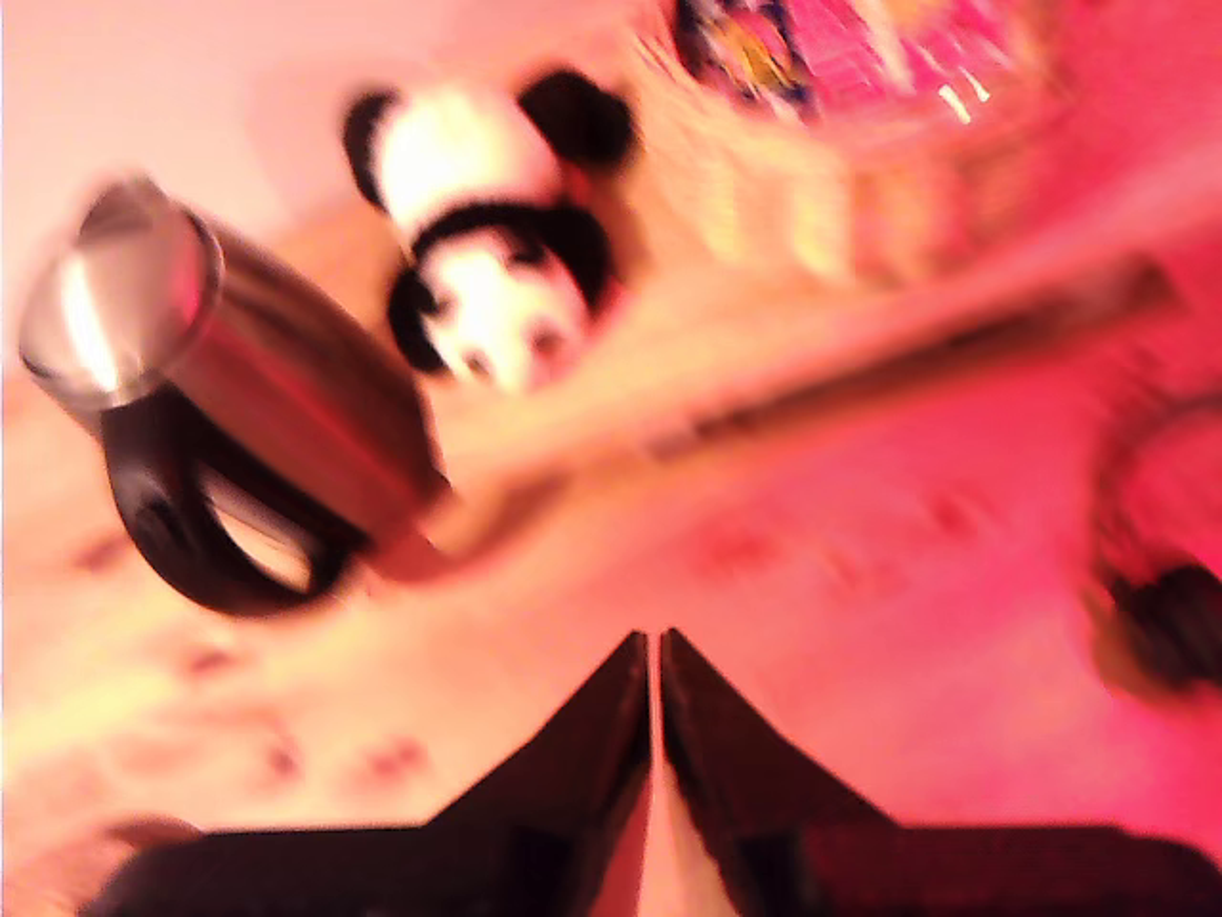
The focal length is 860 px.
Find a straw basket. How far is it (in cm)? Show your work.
Position in the image: (892, 199)
Edge pixels: (644, 150), (1035, 139)
Apparent size = √((1035 - 644)² + (150 - 139)²) = 391 px
Actual size ≈ 15.9 cm
Depth = focal length × actual size / apparent size = 860 × 15.9 / 391 = 35.0 cm
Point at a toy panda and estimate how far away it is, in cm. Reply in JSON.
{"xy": [499, 287], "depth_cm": 39.5}
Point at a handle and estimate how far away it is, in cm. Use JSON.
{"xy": [159, 440], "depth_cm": 38.8}
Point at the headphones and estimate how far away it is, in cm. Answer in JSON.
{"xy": [1169, 602], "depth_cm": 43.0}
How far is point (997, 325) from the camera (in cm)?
52.2
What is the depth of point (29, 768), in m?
0.568
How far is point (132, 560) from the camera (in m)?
0.610
